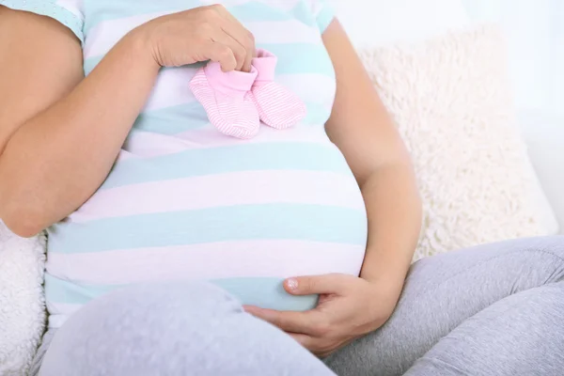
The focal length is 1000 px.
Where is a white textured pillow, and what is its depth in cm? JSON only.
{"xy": [461, 136], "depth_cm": 132.8}
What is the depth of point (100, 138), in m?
1.023
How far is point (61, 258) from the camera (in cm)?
105.2
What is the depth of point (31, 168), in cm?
100.3
